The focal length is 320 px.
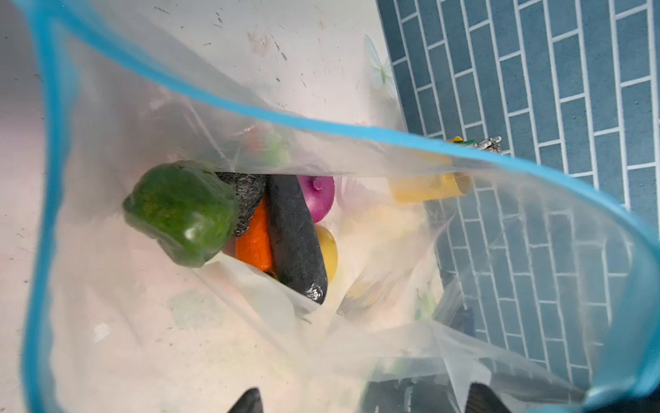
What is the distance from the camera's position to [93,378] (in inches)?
9.08

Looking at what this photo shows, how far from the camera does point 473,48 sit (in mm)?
566

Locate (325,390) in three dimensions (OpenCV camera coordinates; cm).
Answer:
(-0.2, 20.7, 38.1)

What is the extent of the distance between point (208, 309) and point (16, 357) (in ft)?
0.380

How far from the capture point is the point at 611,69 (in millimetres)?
454

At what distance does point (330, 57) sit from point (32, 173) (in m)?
0.350

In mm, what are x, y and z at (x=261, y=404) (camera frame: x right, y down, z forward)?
(-17, 48, 83)

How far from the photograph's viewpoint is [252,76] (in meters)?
0.355

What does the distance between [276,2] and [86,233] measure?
30.6 centimetres

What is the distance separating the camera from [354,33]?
511mm

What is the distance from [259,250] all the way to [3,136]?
0.535 feet

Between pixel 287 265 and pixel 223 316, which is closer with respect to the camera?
pixel 287 265

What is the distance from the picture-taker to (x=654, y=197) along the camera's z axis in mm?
465

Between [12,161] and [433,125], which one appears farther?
[433,125]

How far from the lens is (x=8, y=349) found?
0.205 m

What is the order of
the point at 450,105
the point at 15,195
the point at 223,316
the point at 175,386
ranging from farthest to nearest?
the point at 450,105 > the point at 223,316 > the point at 175,386 > the point at 15,195

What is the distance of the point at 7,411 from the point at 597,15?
2.444 feet

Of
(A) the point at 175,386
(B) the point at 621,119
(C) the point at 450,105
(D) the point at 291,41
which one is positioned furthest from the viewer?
(C) the point at 450,105

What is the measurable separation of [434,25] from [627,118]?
14.18 inches

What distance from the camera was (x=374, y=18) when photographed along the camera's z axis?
22.22 inches

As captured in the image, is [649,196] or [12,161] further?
[649,196]

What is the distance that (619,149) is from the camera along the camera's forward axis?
476mm

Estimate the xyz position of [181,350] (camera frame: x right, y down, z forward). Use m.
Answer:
(-0.119, 0.110, 0.272)
